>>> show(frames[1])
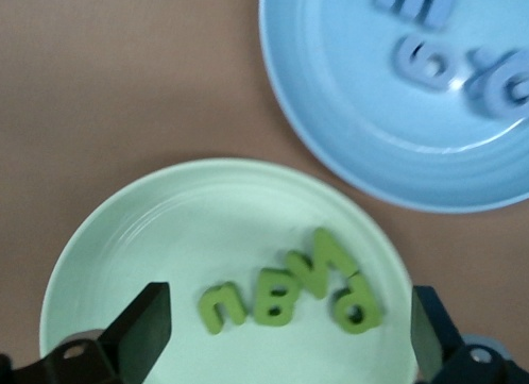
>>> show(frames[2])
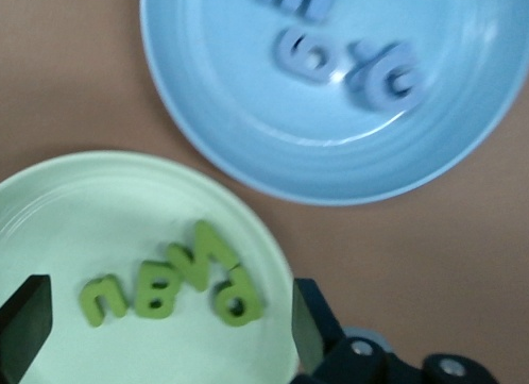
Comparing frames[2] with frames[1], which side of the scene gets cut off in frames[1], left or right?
Right
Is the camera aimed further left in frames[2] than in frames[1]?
No
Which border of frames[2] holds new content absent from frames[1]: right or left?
Right
